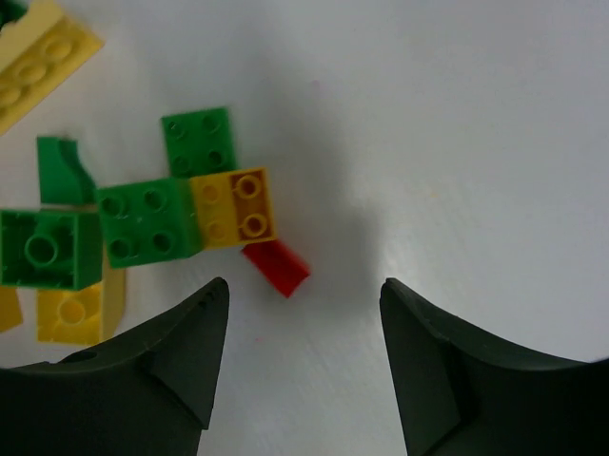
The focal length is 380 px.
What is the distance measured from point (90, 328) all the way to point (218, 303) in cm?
8.1

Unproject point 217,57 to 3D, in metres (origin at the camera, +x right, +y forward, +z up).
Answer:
(-0.044, 0.179, 0.083)

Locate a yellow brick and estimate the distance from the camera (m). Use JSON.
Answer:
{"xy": [233, 208], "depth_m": 0.157}

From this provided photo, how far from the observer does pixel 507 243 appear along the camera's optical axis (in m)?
0.187

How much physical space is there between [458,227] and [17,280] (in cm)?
19.7

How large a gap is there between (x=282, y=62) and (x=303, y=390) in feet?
0.544

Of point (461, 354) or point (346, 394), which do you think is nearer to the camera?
point (461, 354)

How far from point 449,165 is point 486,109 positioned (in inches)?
1.27

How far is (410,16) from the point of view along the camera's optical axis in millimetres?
177

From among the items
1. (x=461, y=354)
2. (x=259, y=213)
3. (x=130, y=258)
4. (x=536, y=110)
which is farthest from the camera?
(x=536, y=110)

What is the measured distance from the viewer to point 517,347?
81 millimetres

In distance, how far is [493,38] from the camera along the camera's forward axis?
0.583ft

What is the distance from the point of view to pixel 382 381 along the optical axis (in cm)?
19.4

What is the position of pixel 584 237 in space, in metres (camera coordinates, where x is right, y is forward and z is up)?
(0.139, 0.187, -0.003)

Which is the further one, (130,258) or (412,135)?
(412,135)

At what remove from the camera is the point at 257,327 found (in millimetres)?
191

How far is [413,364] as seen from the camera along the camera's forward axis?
105 mm

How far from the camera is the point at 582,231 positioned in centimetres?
18.7
